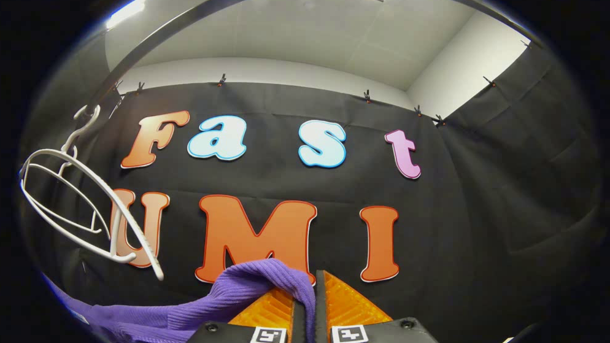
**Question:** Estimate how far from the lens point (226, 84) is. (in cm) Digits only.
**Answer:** 87.8

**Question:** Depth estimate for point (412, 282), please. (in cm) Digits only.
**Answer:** 53.4

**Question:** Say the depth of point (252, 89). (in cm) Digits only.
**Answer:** 88.6

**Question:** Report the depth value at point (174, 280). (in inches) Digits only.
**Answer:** 16.3

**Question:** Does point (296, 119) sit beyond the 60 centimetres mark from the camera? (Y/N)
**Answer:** Y.

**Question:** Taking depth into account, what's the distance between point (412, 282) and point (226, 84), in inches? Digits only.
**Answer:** 51.6

